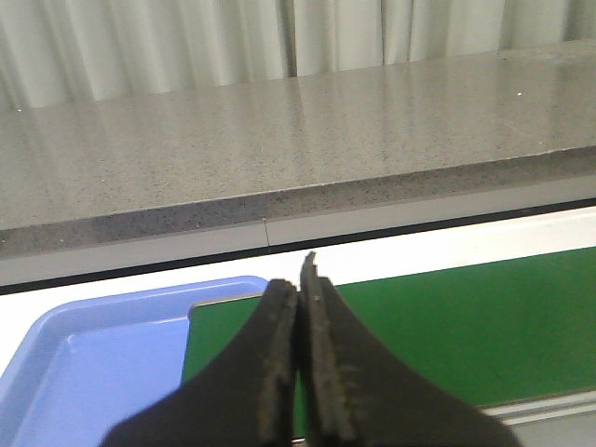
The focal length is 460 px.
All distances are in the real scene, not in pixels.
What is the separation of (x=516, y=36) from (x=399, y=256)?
90.1 cm

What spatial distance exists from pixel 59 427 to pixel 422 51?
1.063 meters

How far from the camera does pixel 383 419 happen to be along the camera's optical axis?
0.202 ft

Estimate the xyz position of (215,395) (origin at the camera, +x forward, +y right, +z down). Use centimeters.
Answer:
(6.7, -1.2, 2.8)

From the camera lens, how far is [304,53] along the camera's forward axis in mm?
1116

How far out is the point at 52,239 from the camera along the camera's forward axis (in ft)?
1.883

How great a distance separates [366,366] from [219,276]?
53.1cm

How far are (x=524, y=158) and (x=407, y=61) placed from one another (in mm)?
627

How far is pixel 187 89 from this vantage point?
113.0 cm

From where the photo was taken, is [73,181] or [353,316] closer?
[353,316]

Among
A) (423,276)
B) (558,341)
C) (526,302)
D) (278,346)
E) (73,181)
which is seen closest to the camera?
(278,346)

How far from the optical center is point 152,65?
3.612ft

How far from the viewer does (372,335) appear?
8.6 centimetres

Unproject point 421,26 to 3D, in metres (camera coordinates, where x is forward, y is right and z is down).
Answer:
(1.108, 0.295, -0.425)

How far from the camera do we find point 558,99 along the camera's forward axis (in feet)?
2.429

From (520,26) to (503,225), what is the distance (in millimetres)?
802

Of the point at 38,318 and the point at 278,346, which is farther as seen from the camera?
the point at 38,318

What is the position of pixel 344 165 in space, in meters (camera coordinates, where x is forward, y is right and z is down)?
(0.623, 0.062, -0.051)

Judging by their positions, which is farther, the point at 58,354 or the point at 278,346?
the point at 58,354

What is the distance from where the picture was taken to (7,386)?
42.3cm

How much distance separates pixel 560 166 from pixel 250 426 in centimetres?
63.8

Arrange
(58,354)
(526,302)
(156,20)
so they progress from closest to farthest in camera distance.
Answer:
(526,302) → (58,354) → (156,20)

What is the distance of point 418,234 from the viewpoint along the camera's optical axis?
24.61 inches
